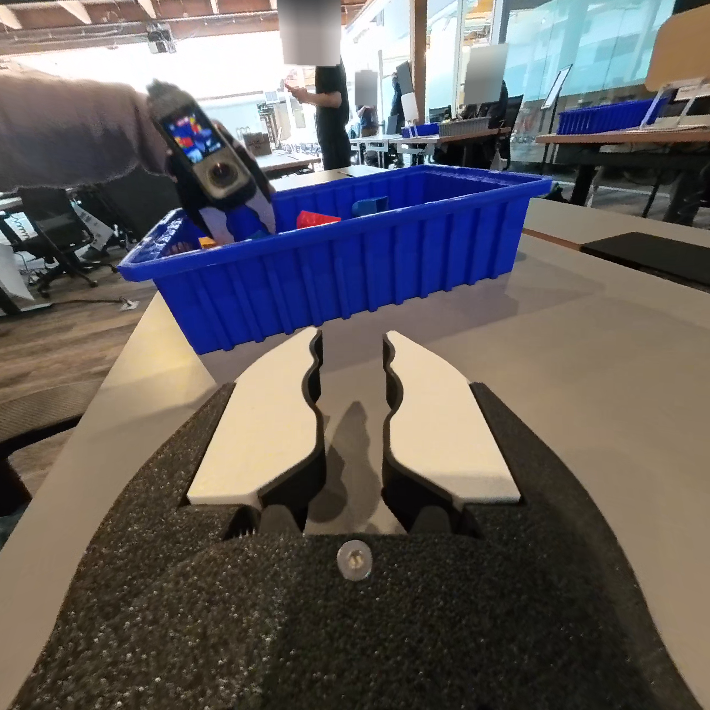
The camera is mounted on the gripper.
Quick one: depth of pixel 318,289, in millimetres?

303 mm.

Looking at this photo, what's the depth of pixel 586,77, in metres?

3.448 m.

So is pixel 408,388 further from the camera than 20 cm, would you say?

Nope.

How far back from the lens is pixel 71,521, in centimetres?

17.8 cm.

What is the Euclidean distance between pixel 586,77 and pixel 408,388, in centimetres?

536.6 cm.

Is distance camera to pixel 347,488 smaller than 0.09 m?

Nope.

